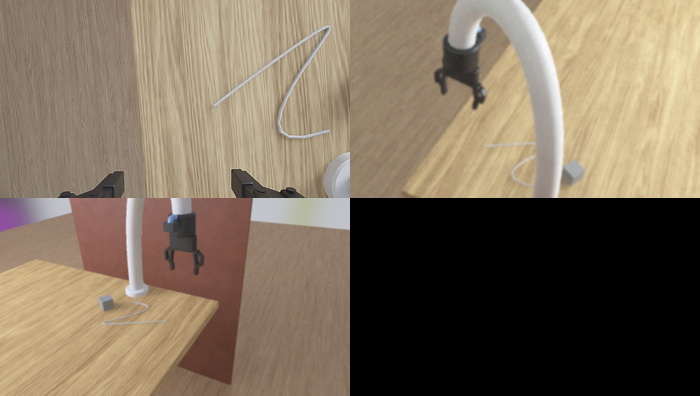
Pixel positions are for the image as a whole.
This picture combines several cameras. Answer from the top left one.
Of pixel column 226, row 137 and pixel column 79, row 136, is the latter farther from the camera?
yep

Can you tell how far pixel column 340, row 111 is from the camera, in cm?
30.8

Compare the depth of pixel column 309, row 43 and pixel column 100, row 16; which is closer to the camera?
pixel column 309, row 43

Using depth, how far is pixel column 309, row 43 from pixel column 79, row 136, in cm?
110.2

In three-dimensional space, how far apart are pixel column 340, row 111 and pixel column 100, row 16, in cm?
109.0

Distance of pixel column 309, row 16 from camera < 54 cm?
yep

